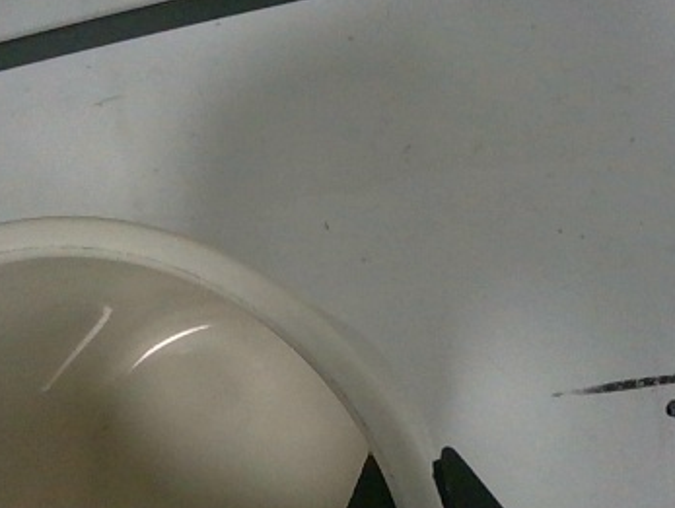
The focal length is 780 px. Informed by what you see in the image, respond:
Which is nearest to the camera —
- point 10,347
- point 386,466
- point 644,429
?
point 386,466

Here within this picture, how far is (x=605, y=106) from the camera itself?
20.7cm

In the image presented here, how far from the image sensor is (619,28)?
0.209 m

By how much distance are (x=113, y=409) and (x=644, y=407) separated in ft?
0.420

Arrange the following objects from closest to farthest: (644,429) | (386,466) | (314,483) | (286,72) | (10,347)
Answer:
(386,466) < (10,347) < (314,483) < (644,429) < (286,72)

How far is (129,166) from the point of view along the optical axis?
0.738 ft

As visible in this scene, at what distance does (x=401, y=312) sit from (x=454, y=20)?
0.082 meters

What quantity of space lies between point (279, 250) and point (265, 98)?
0.044m

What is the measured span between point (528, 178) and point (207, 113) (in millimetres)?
92

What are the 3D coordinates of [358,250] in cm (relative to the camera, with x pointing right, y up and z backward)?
(0.6, 0.1, -21.0)

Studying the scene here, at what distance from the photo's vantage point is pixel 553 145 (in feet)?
0.679

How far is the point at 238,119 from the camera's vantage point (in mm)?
222

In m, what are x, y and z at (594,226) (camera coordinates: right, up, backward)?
(0.066, 0.007, -0.202)

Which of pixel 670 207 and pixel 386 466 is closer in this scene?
pixel 386 466

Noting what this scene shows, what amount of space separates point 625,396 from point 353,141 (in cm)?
9.8

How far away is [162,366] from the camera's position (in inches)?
5.99

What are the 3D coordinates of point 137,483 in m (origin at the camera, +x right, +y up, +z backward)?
(-0.040, -0.045, -0.150)

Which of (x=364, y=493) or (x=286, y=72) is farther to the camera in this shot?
(x=286, y=72)

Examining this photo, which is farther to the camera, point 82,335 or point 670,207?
point 670,207

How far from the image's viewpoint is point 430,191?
210 millimetres

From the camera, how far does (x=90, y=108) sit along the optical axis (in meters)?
0.230

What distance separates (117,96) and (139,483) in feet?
0.407

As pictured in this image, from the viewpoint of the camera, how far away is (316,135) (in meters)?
0.217
